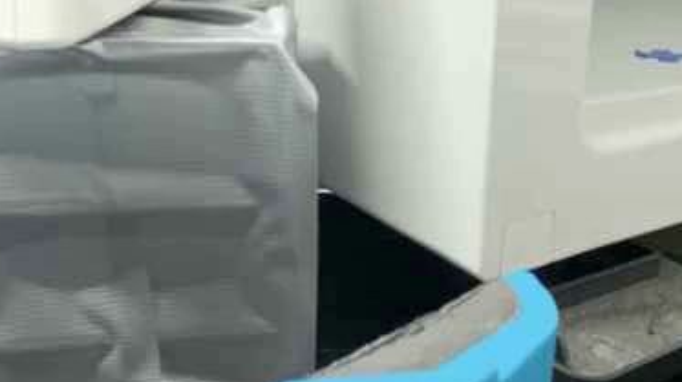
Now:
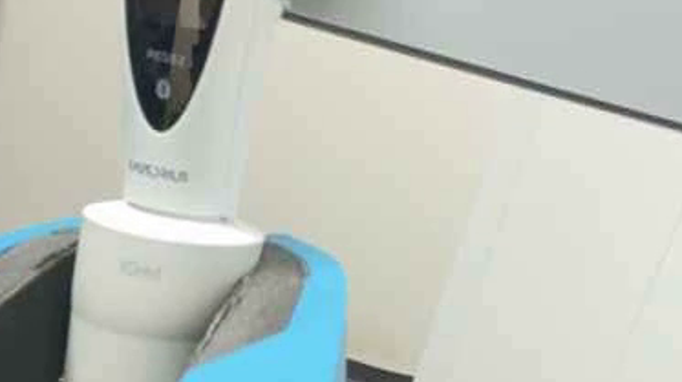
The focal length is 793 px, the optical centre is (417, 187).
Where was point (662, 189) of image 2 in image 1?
out of view
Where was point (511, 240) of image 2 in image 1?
out of view
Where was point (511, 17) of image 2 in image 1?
out of view
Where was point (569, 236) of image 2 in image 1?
out of view
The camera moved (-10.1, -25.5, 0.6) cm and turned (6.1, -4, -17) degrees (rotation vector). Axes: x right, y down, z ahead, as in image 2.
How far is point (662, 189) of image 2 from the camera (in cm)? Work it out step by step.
Same point in image 1: out of view, so can't triangulate
Estimated depth ≈ 32.7 cm
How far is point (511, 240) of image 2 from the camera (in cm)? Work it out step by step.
Same point in image 1: out of view, so can't triangulate
Estimated depth ≈ 42.4 cm
